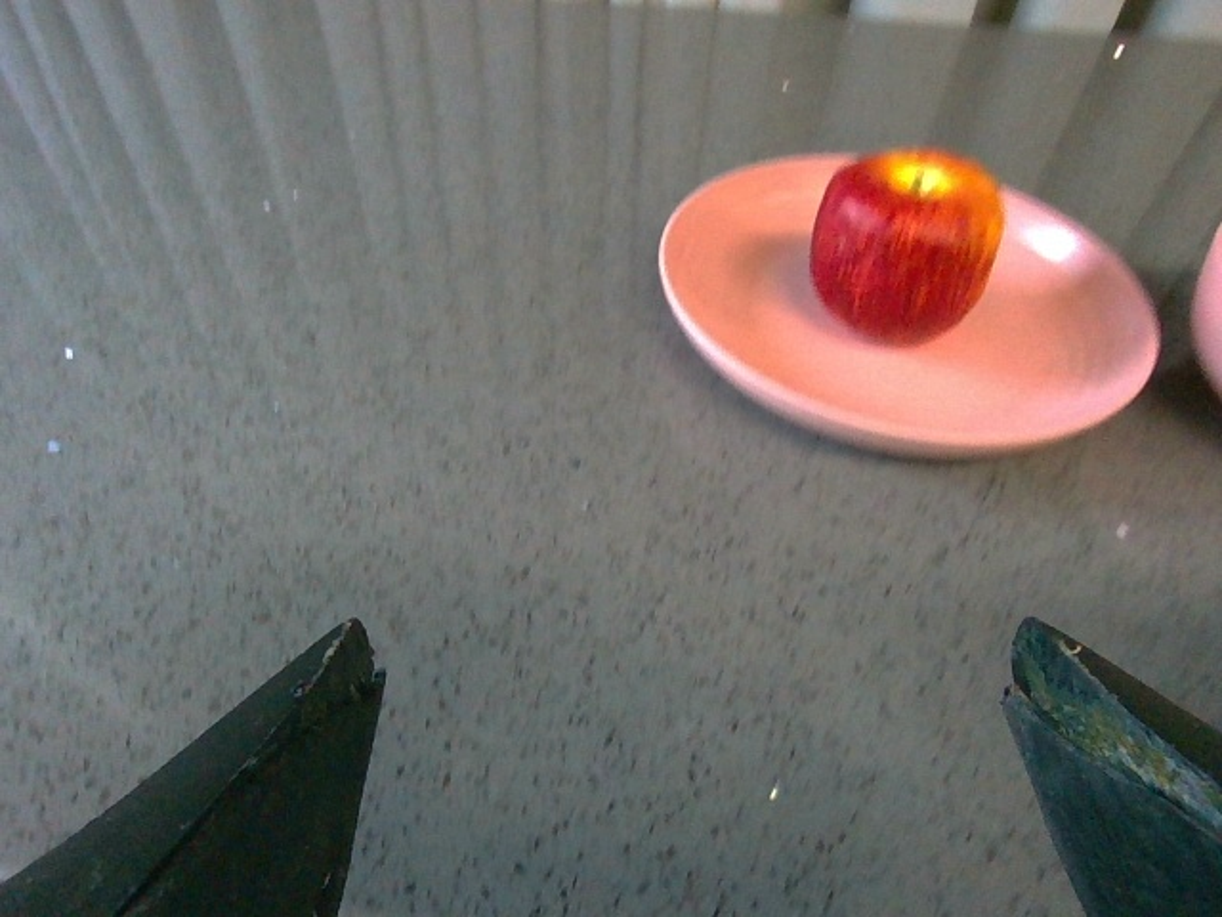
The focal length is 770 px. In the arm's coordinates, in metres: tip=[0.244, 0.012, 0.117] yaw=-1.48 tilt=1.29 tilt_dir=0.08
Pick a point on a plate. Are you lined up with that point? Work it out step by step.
Plate: at (1054, 348)
Where the gripper would land if lowered straight down: (631, 881)
Error right in the picture ≈ 0.174 m
Error up in the picture ≈ 0.192 m
Picture right, in the arm's axes = (cos(yaw), sin(yaw)) = (cos(-1.48), sin(-1.48)) = (0.091, -0.996)
Picture up, in the arm's axes = (-sin(yaw), cos(yaw)) = (0.996, 0.091)
Move = error right × picture right + error up × picture up = 0.174 × (0.091, -0.996) + 0.192 × (0.996, 0.091) = (0.207, -0.156) m
New position = tip + move = (0.244, 0.012) + (0.207, -0.156) = (0.451, -0.144) m
Length of the move = √(0.207² + (-0.156)²) = 0.259 m
Lined up (within 0.02 m)? 0.259 ≥ 0.02, so no
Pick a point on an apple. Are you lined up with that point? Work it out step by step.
Apple: at (905, 237)
Where the gripper would land if lowered straight down: (631, 881)
Error right in the picture ≈ 0.097 m
Error up in the picture ≈ 0.190 m
Picture right, in the arm's axes = (cos(yaw), sin(yaw)) = (cos(-1.48), sin(-1.48)) = (0.091, -0.996)
Picture up, in the arm's axes = (-sin(yaw), cos(yaw)) = (0.996, 0.091)
Move = error right × picture right + error up × picture up = 0.097 × (0.091, -0.996) + 0.190 × (0.996, 0.091) = (0.198, -0.079) m
New position = tip + move = (0.244, 0.012) + (0.198, -0.079) = (0.442, -0.067) m
Length of the move = √(0.198² + (-0.079)²) = 0.213 m
Lined up (within 0.02 m)? 0.213 ≥ 0.02, so no
